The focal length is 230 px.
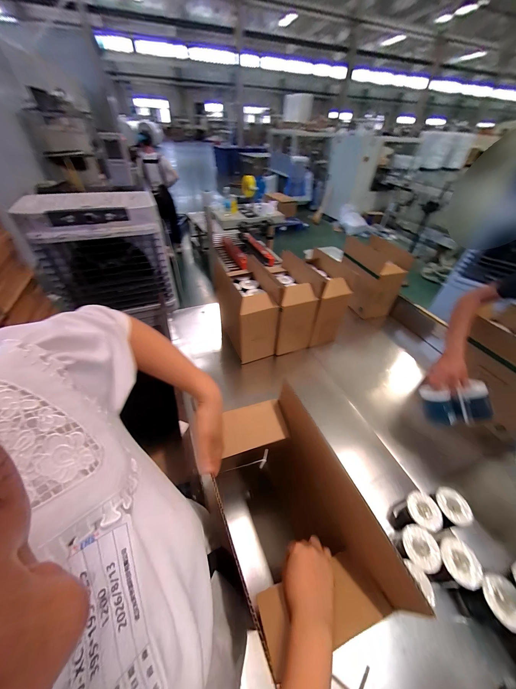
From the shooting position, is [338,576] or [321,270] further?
[321,270]

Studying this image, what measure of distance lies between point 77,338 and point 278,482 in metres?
0.81

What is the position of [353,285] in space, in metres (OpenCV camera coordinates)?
(0.578, -0.354, 1.389)

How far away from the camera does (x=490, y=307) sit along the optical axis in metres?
0.88

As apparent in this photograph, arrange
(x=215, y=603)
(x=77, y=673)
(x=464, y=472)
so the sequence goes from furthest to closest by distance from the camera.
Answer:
1. (x=464, y=472)
2. (x=215, y=603)
3. (x=77, y=673)

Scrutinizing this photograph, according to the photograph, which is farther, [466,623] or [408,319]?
[408,319]

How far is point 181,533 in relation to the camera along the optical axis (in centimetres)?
26.4

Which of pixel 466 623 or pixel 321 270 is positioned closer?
pixel 466 623

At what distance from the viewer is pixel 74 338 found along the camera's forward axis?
263 mm

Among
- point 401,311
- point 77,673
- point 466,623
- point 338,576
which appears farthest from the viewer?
point 401,311

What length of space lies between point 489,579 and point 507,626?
0.08 m

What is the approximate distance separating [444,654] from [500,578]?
0.27 meters

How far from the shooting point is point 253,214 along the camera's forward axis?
2330 mm

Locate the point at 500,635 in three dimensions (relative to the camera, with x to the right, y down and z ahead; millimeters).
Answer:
(632, 755, 598)

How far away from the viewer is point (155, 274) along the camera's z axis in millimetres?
1501

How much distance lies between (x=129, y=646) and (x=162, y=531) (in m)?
0.07

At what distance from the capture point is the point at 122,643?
178mm

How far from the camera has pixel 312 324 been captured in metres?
1.22

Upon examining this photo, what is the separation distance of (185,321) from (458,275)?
7.790 ft

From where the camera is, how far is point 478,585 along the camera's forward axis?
572mm

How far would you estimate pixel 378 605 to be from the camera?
1.135 ft

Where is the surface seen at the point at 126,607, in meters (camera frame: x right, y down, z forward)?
(-0.108, 0.216, 0.189)

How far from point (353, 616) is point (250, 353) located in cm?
94.4
